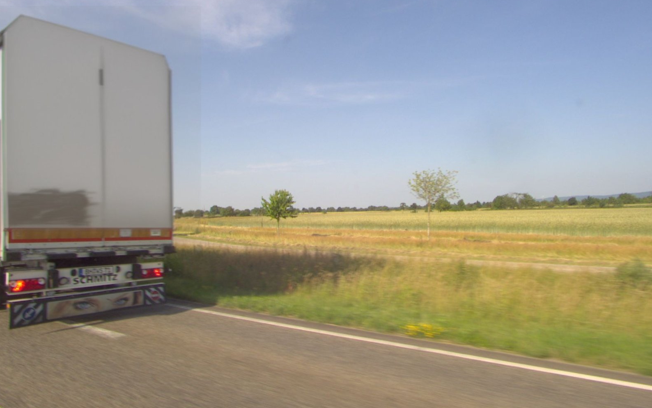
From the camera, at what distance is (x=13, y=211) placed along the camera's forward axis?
516 cm

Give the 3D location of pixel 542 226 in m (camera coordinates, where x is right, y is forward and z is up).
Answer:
(19.70, 36.76, -2.00)

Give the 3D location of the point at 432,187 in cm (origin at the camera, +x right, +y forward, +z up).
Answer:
(647, 2460, 97)

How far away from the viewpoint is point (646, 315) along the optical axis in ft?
21.8

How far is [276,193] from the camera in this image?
37530 millimetres

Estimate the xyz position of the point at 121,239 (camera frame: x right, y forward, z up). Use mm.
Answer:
(-3229, 6313, -541)

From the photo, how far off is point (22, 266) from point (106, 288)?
174 cm

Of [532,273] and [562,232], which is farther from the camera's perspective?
[562,232]

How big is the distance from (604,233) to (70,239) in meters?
38.4

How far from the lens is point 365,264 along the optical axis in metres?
12.1

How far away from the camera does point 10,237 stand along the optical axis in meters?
5.34

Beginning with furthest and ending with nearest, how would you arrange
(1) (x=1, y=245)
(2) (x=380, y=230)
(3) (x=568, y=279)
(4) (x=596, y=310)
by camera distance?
(2) (x=380, y=230) → (3) (x=568, y=279) → (4) (x=596, y=310) → (1) (x=1, y=245)

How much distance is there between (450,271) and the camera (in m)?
10.9

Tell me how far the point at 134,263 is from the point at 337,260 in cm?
642

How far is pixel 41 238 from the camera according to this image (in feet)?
17.7

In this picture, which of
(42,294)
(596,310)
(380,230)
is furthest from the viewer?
(380,230)

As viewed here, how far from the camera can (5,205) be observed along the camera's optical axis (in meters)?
5.18

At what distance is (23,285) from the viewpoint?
5.89 metres

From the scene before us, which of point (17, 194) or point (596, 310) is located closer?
point (17, 194)

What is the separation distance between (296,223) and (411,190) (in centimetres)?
4251

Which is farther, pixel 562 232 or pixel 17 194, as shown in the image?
pixel 562 232

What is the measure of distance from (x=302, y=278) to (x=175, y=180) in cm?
447

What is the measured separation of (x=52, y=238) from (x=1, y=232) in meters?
0.56
